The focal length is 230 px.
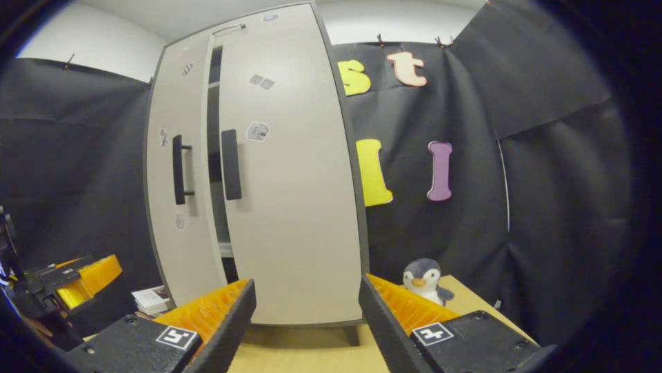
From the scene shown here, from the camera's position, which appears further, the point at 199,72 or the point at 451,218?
the point at 451,218

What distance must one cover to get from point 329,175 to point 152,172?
0.419m

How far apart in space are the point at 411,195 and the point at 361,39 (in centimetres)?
100.4

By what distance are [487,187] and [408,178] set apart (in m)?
0.428

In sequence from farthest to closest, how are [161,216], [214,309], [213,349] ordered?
[161,216]
[214,309]
[213,349]

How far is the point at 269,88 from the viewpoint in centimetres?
41.0

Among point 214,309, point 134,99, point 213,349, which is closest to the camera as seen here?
point 213,349

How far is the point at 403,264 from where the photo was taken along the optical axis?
96.6cm

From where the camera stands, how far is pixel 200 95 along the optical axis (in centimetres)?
39.2

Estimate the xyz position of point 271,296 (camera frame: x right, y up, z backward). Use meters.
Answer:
(-0.116, -0.258, -0.393)

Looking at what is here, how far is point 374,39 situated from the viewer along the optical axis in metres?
0.991

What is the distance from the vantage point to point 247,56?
0.419 meters

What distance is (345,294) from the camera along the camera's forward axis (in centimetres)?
39.4

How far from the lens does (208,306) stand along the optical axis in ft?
0.307

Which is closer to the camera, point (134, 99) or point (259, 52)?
point (259, 52)

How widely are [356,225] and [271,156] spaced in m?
0.216

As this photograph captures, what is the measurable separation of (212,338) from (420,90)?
3.673 feet

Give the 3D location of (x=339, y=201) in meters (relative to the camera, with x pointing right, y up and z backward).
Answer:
(0.016, -0.031, -0.405)

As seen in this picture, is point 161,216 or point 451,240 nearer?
point 161,216

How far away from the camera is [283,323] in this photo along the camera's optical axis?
1.278 ft

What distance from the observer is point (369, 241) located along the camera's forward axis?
0.945 meters

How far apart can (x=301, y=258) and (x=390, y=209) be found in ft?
2.012

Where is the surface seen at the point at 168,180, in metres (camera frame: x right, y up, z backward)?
(-0.353, 0.018, -0.392)
